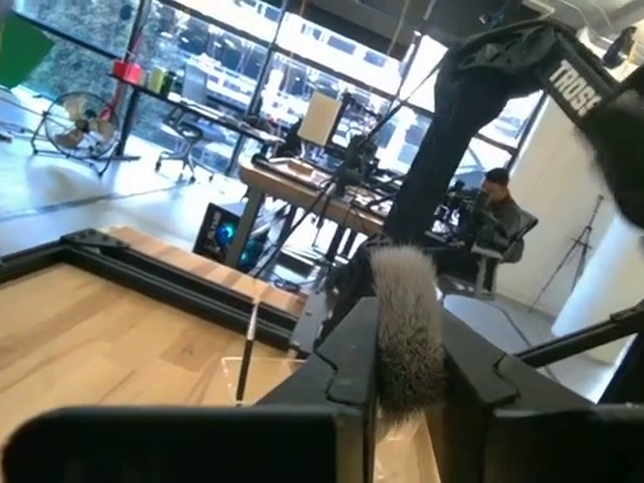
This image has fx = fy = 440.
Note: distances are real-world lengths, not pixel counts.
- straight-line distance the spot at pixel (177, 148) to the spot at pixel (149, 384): 13 ft
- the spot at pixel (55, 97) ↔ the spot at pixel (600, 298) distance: 18 ft
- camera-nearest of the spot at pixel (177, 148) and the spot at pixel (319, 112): the spot at pixel (319, 112)
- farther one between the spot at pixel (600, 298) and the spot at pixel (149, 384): the spot at pixel (600, 298)
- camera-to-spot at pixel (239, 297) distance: 2 ft
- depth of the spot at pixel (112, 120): 13 ft
